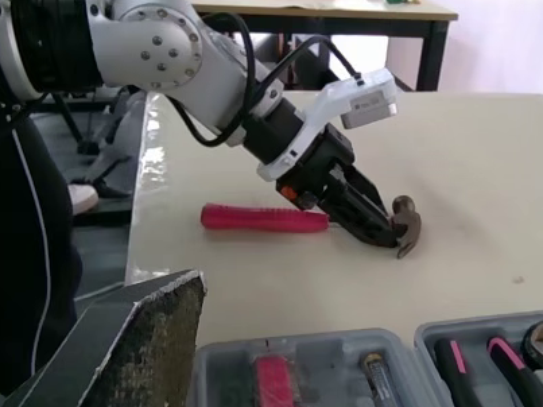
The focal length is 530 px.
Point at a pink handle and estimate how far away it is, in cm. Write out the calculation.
Location: (217, 217)
Edges: (201, 216), (327, 221)
Size in pixels = √((327 − 201)² + (221 − 216)²) = 126 px
Real size ≈ 10.2 cm
Distance from the camera = focal length × real size ÷ size in pixels = 530 × 10.2 ÷ 126 = 42.9 cm
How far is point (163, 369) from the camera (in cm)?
7.9
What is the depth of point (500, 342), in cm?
30.7
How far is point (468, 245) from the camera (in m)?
0.436
